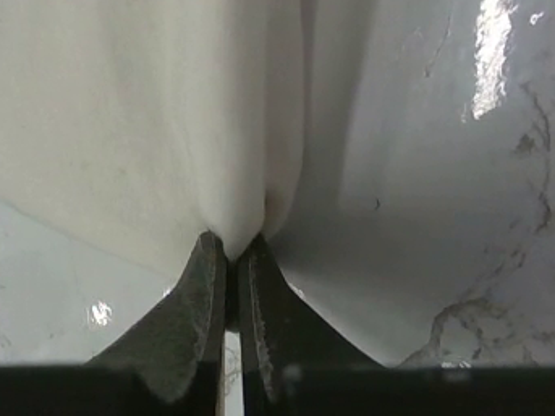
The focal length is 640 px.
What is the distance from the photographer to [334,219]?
135 millimetres

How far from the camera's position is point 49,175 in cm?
19.0

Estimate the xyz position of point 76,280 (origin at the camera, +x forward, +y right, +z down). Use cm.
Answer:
(22.3, -7.1, 2.6)

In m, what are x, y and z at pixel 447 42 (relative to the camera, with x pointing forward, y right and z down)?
(0.104, 0.028, -0.027)

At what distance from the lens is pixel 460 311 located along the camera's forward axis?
4.83 inches

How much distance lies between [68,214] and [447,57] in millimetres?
130

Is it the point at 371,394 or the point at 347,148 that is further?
the point at 347,148

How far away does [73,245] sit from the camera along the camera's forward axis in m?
0.215

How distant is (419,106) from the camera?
112 millimetres

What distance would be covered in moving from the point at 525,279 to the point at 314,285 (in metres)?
0.048

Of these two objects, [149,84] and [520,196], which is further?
[149,84]

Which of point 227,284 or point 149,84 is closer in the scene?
point 227,284

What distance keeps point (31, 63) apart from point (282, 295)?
0.113 metres

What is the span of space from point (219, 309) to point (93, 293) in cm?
13.0

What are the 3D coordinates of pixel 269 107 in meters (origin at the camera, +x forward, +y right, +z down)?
(0.123, -0.002, -0.020)

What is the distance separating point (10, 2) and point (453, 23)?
0.129 m

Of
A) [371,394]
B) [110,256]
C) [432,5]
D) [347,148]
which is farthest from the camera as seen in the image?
[110,256]

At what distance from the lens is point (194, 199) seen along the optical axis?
0.144m

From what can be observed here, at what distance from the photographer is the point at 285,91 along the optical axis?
124 millimetres

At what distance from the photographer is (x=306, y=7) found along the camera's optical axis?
119 mm

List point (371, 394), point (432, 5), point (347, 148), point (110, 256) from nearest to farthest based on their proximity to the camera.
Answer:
point (371, 394) → point (432, 5) → point (347, 148) → point (110, 256)

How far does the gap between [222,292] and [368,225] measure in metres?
0.036

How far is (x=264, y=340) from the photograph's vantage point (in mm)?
87
